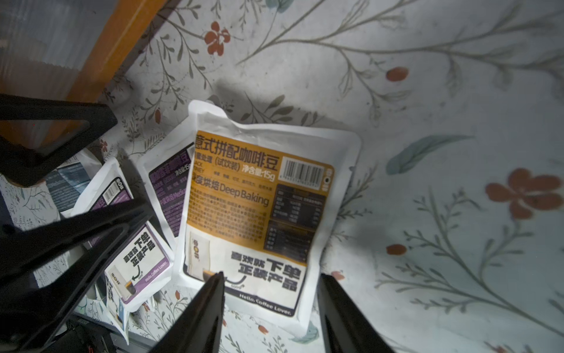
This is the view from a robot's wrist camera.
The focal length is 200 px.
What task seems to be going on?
Picking up coffee packets
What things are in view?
Coffee packets, floral cloth, black gripper parts, brown-edged object
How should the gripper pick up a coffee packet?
Pinch its edge gently
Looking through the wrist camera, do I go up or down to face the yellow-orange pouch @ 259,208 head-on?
up
